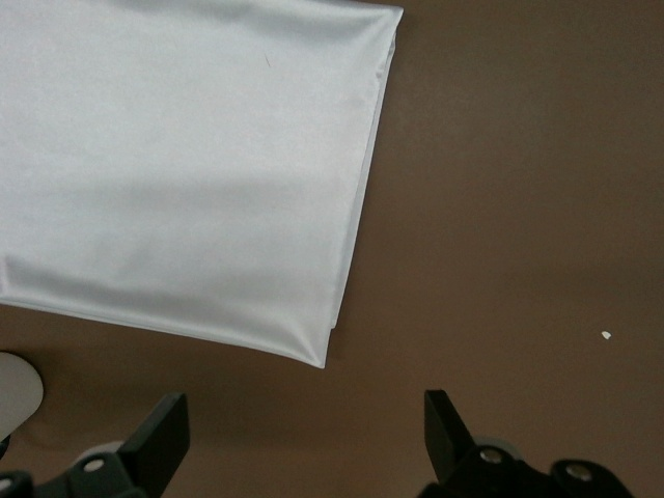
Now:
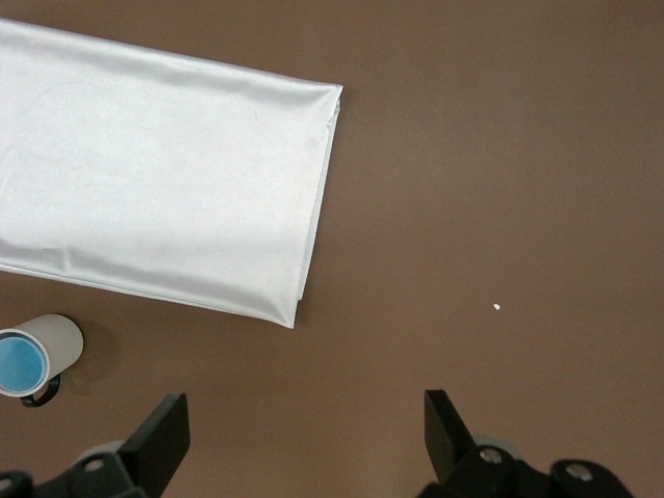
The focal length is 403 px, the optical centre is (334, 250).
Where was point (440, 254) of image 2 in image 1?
[533, 264]
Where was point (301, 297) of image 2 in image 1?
[335, 324]
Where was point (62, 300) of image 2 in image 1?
[4, 328]
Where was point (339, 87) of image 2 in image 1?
[398, 12]
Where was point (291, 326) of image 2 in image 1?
[321, 365]
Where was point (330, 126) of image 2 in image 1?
[381, 74]
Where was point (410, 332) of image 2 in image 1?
[484, 369]
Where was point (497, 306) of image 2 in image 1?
[606, 334]
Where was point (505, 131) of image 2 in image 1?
[648, 80]
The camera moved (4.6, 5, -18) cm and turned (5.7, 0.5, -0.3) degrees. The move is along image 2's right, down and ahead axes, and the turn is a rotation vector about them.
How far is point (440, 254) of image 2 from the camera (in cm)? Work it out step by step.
In image 1: (533, 264)
Lens distortion: small
Corrected for the turn = (533, 264) rotated by (-5.7, -0.5, 0.3) degrees = (530, 305)
Parallax in x = 530 - 440 = 90 px
Pixels from centre = 530 - 334 = 196 px
Depth = (focal length * move right - pixels from centre * move ahead) / parallax = (403 * 4.6 - 196 * (-18)) / 90 = (1853.8 - (-3528)) / 90 = 5381.8 / 90 = 59.8 cm
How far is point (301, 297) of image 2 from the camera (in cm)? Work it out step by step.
In image 1: (335, 324)
Lens distortion: small
Corrected for the turn = (335, 324) rotated by (-5.7, -0.5, 0.3) degrees = (331, 366)
Parallax in y = 366 - 297 = 69 px
Pixels from centre = 366 - 250 = 116 px
Depth = (focal length * move down - pixels from centre * move ahead) / parallax = (403 * 5 - 116 * (-18)) / 69 = (2015 - (-2088)) / 69 = 4103 / 69 = 59.5 cm
